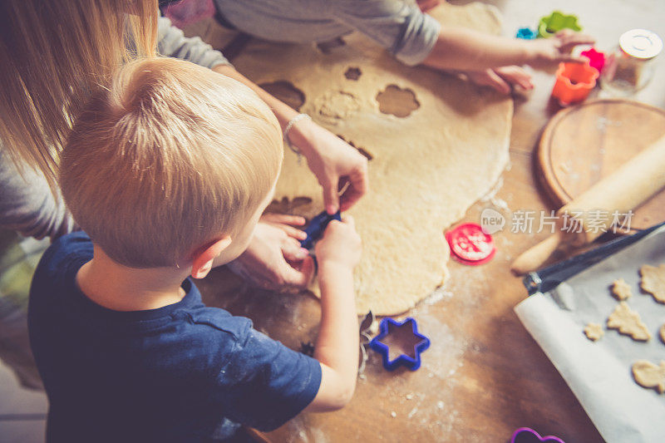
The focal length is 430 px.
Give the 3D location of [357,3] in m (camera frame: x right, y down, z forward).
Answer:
(0.05, -0.46, 0.92)

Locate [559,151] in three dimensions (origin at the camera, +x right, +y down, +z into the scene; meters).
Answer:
(0.46, -0.14, 0.88)

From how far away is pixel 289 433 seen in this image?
0.61 m

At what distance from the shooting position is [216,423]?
637 millimetres

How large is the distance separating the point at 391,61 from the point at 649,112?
58 centimetres

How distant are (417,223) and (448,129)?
0.26 meters

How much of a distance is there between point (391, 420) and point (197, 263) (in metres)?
0.38

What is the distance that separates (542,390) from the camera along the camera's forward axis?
2.12 feet

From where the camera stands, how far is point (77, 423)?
53 centimetres

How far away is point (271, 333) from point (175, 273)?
9.5 inches

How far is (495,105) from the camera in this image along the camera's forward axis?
980 millimetres

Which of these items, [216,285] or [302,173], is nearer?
[216,285]

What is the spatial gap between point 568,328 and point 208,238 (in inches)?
22.4

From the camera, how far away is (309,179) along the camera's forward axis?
2.91 feet

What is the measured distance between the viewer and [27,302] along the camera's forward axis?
91 centimetres

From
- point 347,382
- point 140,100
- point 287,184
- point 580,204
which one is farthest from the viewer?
point 287,184

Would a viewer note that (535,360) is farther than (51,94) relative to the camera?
Yes

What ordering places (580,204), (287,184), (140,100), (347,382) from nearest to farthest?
(140,100)
(347,382)
(580,204)
(287,184)

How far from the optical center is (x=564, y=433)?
2.00ft

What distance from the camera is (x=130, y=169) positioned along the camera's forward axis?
377mm

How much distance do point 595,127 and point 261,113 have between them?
791 millimetres

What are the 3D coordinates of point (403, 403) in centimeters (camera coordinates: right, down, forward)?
(11, 27, 64)
